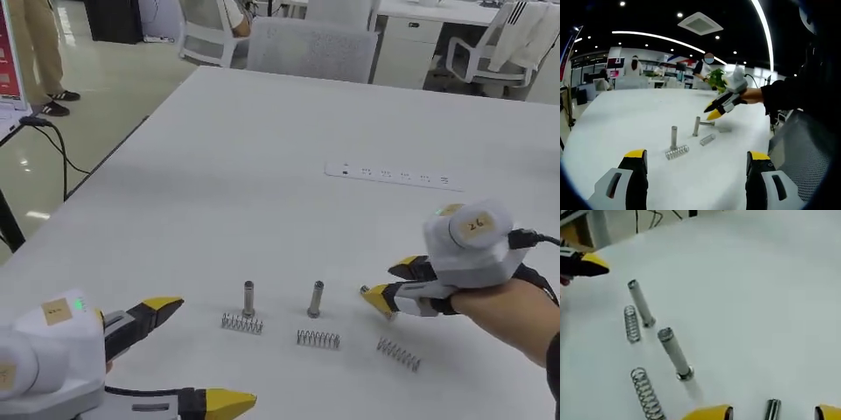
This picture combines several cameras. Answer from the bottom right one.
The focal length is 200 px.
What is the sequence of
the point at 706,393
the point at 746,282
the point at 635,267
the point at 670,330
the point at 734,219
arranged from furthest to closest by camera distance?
the point at 734,219, the point at 635,267, the point at 746,282, the point at 706,393, the point at 670,330

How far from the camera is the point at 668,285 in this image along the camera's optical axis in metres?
0.294

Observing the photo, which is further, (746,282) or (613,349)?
(746,282)

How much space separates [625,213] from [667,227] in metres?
3.888

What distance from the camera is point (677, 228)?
0.486 metres

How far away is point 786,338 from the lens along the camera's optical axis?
19.1 cm

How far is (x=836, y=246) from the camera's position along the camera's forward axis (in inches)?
13.12

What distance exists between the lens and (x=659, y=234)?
1.550 ft

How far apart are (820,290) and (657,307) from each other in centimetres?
22.1

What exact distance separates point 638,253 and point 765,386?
0.363 meters

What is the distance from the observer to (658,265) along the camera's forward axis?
34.7cm

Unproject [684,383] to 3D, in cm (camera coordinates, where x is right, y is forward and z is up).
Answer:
(-1.7, 17.7, -6.1)

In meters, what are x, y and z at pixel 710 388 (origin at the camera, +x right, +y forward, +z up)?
(0.006, 0.169, -0.063)

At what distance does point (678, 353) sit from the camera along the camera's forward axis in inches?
6.31

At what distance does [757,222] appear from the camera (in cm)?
45.7

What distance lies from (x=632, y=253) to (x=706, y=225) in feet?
0.631

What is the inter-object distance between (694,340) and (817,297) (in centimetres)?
16.5

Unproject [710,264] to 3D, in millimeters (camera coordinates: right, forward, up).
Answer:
(14, 320, 80)

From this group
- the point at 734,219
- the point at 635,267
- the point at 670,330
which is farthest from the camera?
the point at 734,219

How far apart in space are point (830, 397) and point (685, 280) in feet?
0.790

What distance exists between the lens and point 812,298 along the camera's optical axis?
0.229m

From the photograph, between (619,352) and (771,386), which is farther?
(619,352)

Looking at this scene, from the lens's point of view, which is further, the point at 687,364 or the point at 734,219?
the point at 734,219
